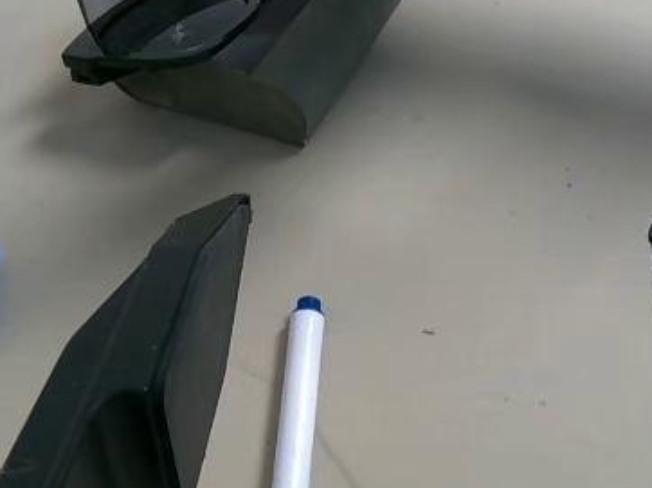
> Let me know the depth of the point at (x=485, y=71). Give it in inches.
11.0 inches
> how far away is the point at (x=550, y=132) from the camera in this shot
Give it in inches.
10.1 inches
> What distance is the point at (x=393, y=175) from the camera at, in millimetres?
249 millimetres
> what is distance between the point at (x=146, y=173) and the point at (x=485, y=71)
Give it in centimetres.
13.7 centimetres
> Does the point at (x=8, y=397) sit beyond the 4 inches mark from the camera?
yes
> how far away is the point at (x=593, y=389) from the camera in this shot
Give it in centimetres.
19.6 centimetres
